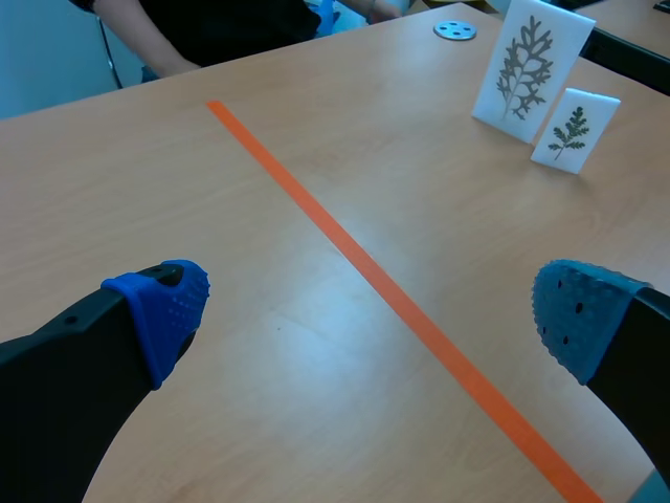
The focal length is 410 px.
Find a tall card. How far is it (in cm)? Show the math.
Position in the image: (532, 68)
Edges: (494, 49), (563, 83)
Size in the image = sqrt((563 - 494)^2 + (83 - 49)^2) = 77 px
Actual size: about 9.2 cm
Depth = focal length * actual size / size in the image = 410 * 9.2 / 77 = 49.0 cm
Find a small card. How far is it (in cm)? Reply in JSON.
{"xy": [575, 129], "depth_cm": 45.9}
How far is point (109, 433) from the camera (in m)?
0.082
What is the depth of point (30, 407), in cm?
6.4
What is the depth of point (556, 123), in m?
0.464
